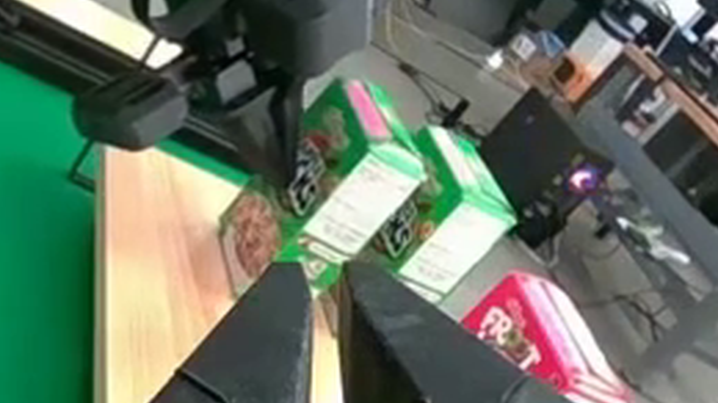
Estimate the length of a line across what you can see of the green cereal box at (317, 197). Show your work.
Actual size ≈ 13.2 cm
Endpoints: (236, 288), (394, 112)
Size in the image = √((394 − 236)² + (288 − 112)²) = 237 px
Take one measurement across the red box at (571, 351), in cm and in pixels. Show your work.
Actual size ≈ 7.6 cm
Endpoints: (490, 292), (628, 392)
Size in the image = √((628 − 490)² + (392 − 292)²) = 170 px
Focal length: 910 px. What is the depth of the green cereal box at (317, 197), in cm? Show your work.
Distance from the camera = focal length × actual size ÷ size in the image = 910 × 13.2 ÷ 237 = 50.7 cm
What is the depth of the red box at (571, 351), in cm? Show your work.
Distance from the camera = focal length × actual size ÷ size in the image = 910 × 7.6 ÷ 170 = 40.7 cm
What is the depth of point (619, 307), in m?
3.506
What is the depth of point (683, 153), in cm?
350.6
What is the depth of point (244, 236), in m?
0.520
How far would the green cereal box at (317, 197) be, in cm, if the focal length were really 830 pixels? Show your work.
Distance from the camera = focal length × actual size ÷ size in the image = 830 × 13.2 ÷ 237 = 46.2 cm
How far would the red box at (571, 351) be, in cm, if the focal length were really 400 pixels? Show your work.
Distance from the camera = focal length × actual size ÷ size in the image = 400 × 7.6 ÷ 170 = 17.9 cm
